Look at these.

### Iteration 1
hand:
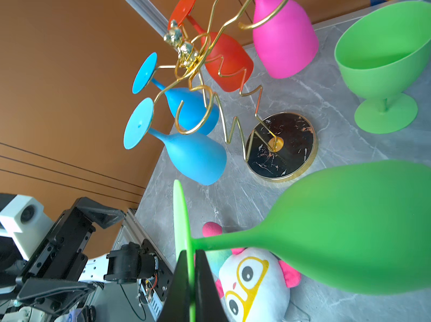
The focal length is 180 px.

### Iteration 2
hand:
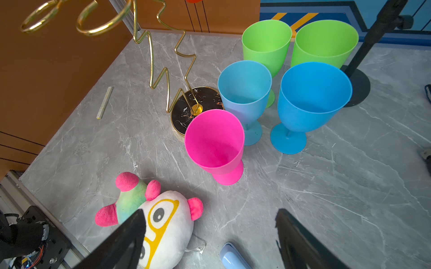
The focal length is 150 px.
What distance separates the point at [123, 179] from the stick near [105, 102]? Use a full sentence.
The estimated distance from the stick near [105, 102] to the point at [123, 179] is 36.3 cm.
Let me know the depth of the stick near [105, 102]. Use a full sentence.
From the viewpoint of this photo, the stick near [105, 102] is 54.4 cm away.
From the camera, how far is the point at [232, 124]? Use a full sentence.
The point at [232, 124] appears at a camera distance of 23.1 cm.
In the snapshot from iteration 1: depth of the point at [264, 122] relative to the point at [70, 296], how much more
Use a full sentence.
How much farther the point at [264, 122] is than the point at [70, 296] from the camera: 26.0 cm.
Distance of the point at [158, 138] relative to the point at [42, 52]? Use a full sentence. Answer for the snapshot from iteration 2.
From the point at [42, 52] to the point at [158, 138] it is 50.9 cm.
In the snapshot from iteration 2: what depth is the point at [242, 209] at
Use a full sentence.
The camera sees the point at [242, 209] at a depth of 30.8 cm.
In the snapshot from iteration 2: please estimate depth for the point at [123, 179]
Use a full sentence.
In camera coordinates, the point at [123, 179] has a depth of 30.8 cm.
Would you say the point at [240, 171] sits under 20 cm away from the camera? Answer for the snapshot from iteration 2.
no
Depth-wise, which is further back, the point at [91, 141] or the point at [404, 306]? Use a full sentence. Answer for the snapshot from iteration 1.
Looking at the point at [91, 141] and the point at [404, 306], the one further back is the point at [91, 141].
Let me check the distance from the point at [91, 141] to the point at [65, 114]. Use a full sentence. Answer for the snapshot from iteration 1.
As the crow flies, the point at [91, 141] to the point at [65, 114] is 11.7 cm.
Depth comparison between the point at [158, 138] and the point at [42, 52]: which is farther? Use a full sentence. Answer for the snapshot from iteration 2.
Of the point at [158, 138] and the point at [42, 52], the camera is farther from the point at [42, 52].
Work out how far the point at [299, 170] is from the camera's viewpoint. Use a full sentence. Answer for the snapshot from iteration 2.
The estimated depth of the point at [299, 170] from the camera is 31.5 cm.
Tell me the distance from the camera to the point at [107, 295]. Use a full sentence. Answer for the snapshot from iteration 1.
Relative to the camera, the point at [107, 295] sits at a depth of 67.1 cm.
